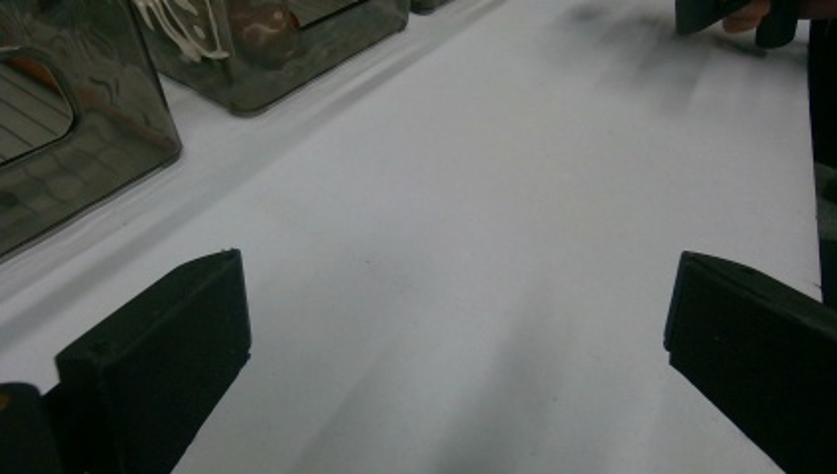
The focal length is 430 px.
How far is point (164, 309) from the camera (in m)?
0.062
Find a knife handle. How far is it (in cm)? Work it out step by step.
Pixel: (776, 26)
Endpoints: (762, 21), (793, 27)
Apparent span = sqrt((793 - 762)^2 + (27 - 21)^2) = 32 px
Real span: about 2.2 cm
Distance = focal length * real span / apparent span = 430 * 2.2 / 32 = 29.6 cm
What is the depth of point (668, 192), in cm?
21.4
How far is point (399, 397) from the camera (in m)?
0.133
